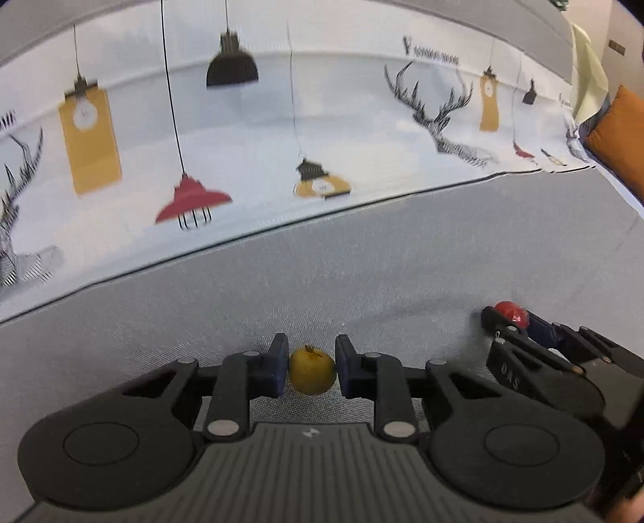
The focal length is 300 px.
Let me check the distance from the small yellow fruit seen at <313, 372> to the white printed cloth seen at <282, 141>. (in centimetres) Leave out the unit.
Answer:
28.1
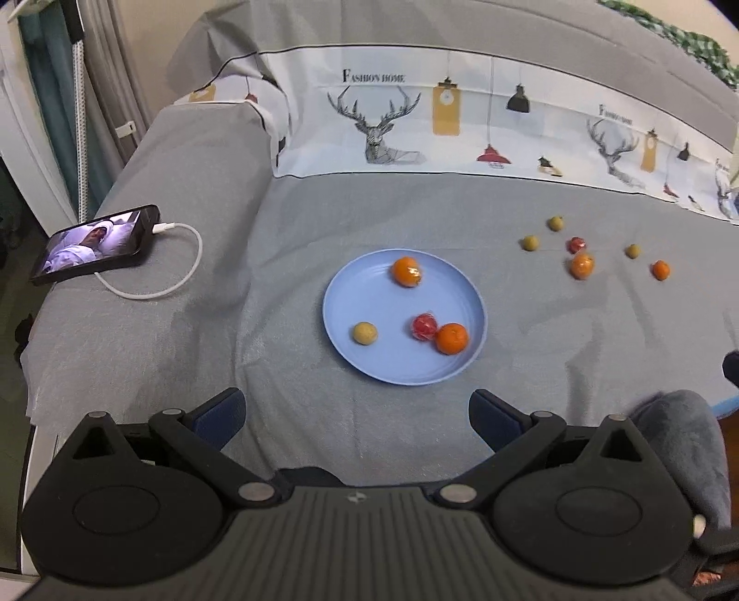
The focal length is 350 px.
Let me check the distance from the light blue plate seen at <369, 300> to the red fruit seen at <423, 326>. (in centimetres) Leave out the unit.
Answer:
8.2
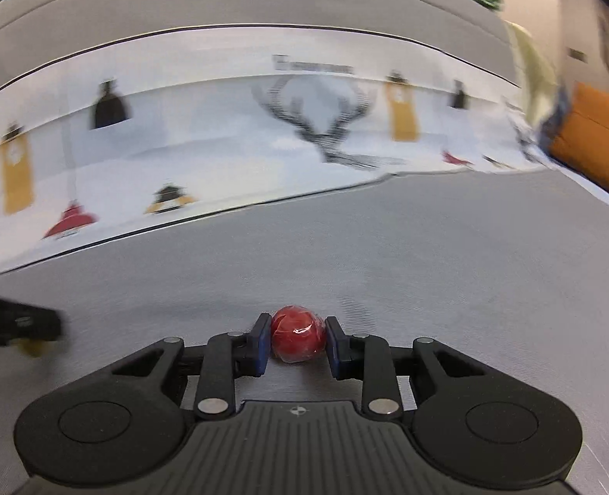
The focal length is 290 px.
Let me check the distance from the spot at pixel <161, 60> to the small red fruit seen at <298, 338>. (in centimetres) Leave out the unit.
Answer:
38.2
